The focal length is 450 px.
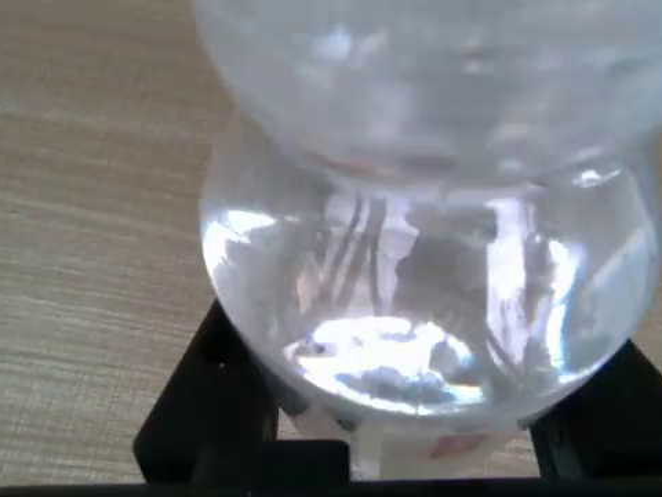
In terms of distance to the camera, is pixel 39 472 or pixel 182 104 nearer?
pixel 39 472

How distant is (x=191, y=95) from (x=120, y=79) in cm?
3.8

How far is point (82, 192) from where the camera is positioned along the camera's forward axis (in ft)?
0.714

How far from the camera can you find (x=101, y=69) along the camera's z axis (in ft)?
0.817

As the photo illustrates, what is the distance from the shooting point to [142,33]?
0.264 m

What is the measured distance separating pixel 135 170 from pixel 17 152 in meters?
0.056

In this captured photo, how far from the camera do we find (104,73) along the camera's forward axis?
0.248 metres

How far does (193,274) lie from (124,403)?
0.060 meters

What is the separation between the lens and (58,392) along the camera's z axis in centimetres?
18.0

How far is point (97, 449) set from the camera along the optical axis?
0.174 meters

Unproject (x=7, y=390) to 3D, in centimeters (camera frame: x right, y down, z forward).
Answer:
(-12.5, 5.5, 17.9)

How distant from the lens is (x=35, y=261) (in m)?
0.201

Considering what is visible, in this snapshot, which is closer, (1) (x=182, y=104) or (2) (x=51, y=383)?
(2) (x=51, y=383)

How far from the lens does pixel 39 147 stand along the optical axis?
0.225 metres

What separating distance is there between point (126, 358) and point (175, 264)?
0.045 m

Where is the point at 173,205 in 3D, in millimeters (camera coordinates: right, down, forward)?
(-76, -21, 221)

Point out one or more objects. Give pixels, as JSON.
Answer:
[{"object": "bottle", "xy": [426, 249]}]
